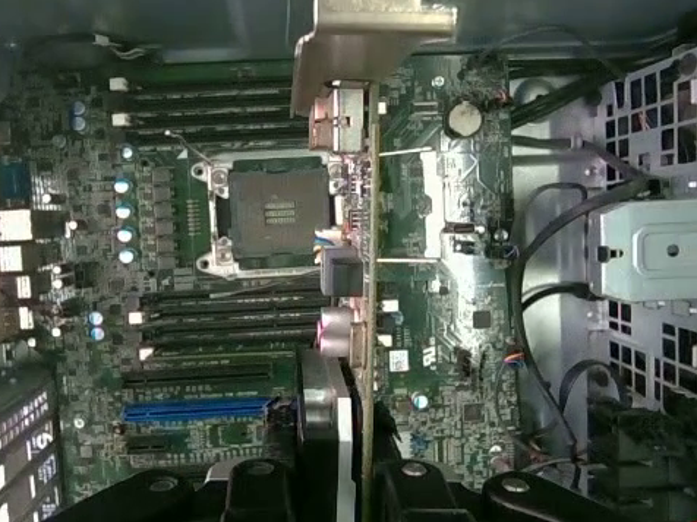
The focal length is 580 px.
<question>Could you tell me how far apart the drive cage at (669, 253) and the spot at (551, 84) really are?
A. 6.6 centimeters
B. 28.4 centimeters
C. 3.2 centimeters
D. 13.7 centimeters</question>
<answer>D</answer>
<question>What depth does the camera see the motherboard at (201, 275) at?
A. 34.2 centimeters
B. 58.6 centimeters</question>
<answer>A</answer>
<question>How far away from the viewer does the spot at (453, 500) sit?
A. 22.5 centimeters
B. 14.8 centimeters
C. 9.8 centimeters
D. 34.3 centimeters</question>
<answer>C</answer>
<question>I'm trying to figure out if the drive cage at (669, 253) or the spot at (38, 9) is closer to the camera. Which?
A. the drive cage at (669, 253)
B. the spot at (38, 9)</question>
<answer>B</answer>
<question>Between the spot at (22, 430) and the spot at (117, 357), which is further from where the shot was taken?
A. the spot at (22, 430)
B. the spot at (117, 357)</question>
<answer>B</answer>
